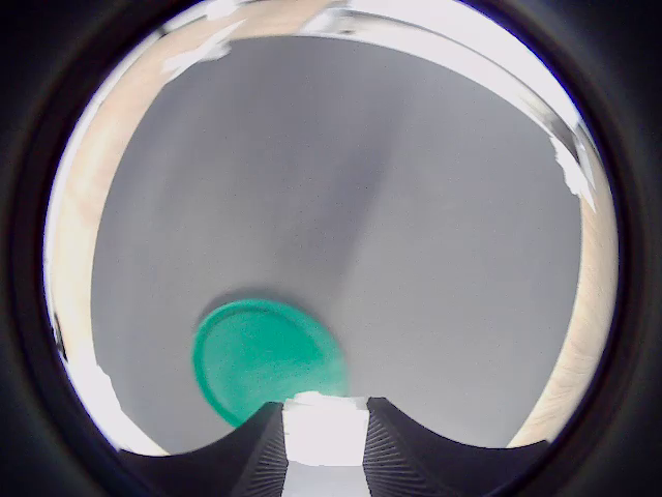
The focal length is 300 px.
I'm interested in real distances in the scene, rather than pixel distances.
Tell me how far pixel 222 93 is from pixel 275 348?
16.5 cm

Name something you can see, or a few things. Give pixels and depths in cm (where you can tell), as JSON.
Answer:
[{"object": "terminal", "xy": [323, 427]}, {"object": "green lid", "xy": [267, 357], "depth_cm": 13.5}]

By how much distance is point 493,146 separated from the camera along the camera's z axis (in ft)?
0.457

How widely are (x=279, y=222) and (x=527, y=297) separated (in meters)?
0.148

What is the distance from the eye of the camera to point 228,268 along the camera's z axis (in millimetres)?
142

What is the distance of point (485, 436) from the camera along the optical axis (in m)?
0.125

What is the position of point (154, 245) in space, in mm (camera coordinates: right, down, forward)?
(-111, -7, 146)

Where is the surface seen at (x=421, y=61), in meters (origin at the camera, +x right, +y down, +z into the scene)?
(0.063, -0.140, 0.146)

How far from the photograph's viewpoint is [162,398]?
0.139m

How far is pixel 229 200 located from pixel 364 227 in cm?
7.2

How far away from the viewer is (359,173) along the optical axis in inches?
5.59

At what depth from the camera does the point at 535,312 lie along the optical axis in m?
0.130

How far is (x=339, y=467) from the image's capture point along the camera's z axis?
0.427 feet

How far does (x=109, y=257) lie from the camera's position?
0.489ft

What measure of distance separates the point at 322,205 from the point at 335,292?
4.2 centimetres
